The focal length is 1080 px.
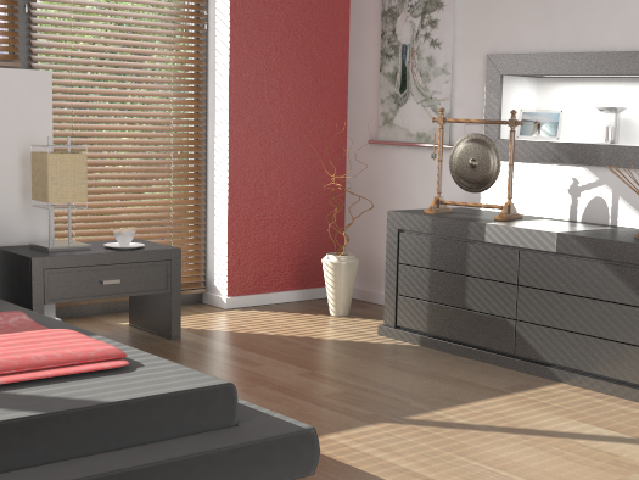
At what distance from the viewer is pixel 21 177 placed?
16.4 ft

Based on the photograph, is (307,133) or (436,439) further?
(307,133)

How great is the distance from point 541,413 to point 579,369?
1.60 feet

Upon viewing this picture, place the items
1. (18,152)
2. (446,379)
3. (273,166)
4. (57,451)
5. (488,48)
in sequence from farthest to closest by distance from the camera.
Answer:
(273,166) → (488,48) → (18,152) → (446,379) → (57,451)

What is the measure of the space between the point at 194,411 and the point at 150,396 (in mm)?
137

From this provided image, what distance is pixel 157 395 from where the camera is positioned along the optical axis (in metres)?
2.88

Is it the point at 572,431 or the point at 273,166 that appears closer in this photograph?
the point at 572,431

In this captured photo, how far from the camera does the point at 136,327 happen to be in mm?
5291

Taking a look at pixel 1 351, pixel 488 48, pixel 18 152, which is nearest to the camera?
pixel 1 351

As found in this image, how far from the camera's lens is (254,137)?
19.2 feet

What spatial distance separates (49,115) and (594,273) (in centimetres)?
255

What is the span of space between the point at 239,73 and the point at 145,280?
1.38 metres

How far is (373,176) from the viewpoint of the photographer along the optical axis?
6080mm

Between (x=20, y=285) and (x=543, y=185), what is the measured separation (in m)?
2.40

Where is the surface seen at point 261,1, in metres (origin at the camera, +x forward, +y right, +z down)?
(5.80, -0.30, -1.25)

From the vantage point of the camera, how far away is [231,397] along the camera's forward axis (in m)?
3.01

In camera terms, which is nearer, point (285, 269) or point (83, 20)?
point (83, 20)

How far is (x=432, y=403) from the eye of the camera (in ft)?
13.1

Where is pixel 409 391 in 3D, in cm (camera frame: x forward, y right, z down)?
(415, 35, 59)

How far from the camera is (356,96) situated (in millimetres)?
6162

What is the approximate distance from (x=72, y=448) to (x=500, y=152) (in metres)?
3.10

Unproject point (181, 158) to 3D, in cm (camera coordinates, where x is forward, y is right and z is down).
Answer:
(588, -73, -43)

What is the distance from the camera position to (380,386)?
166 inches
